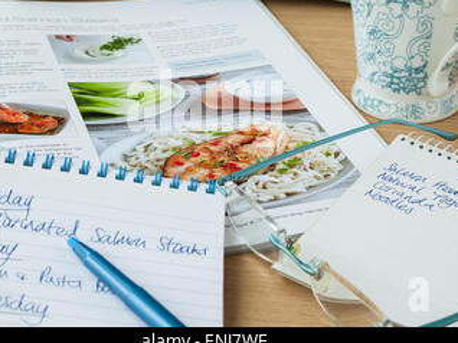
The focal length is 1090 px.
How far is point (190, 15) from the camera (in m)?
0.623
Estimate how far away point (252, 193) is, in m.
0.477
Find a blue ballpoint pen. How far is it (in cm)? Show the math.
Position in the image: (126, 287)
Edge pixels: (68, 239), (185, 326)
Size in the image = √((185 − 68)² + (326 − 239)²) = 146 px
Physical size ≈ 5.5 cm
Depth = focal length × physical size ÷ size in the image = 1090 × 5.5 ÷ 146 = 41.1 cm
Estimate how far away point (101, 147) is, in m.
0.502
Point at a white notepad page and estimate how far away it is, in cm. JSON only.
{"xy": [38, 263], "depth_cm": 42.7}
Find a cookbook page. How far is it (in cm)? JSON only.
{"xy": [153, 91], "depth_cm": 54.8}
